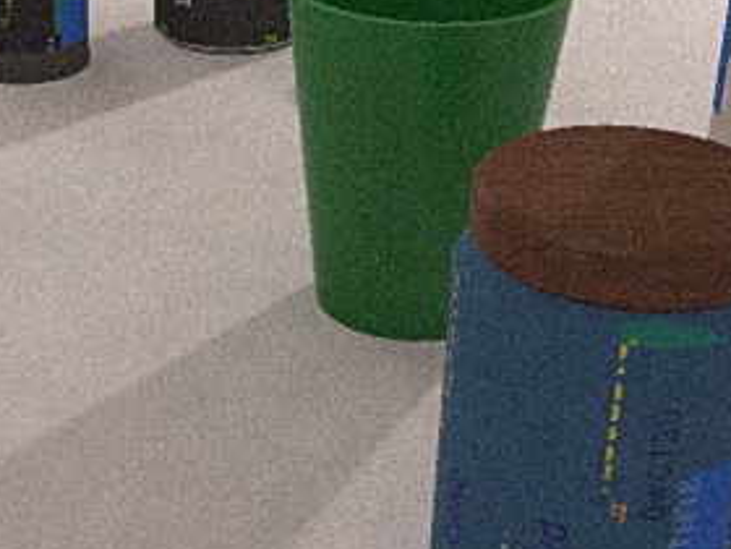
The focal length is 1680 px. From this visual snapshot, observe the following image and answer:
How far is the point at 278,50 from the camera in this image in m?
0.79

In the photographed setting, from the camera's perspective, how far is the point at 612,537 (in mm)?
365

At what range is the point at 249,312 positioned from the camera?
55.9 centimetres

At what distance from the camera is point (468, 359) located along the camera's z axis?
36.8 centimetres

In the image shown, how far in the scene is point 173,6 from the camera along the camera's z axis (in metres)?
0.78

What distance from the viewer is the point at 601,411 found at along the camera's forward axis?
0.35 meters

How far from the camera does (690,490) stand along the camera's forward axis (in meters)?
0.36

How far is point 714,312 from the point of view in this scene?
349mm
